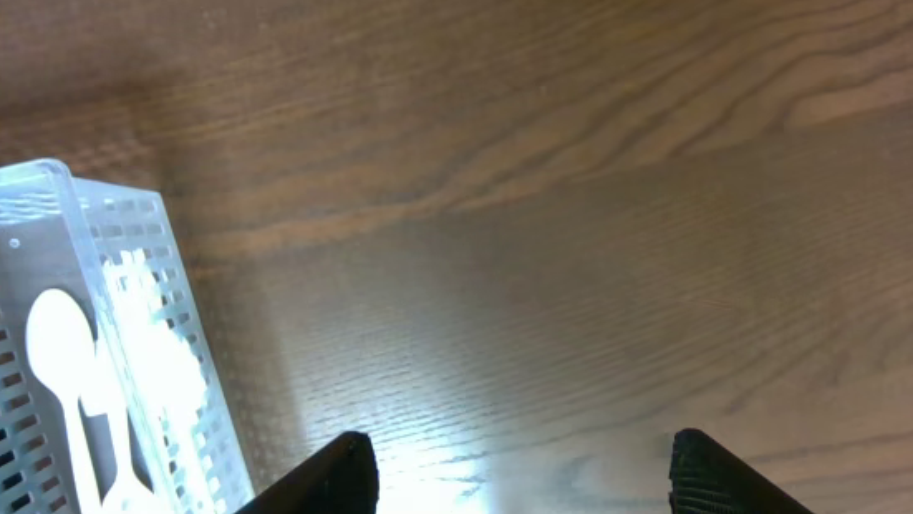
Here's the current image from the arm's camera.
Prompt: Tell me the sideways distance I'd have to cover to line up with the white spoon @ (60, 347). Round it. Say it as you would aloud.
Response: Left: twenty-eight centimetres

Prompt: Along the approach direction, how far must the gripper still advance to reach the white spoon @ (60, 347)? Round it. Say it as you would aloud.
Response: Twenty centimetres

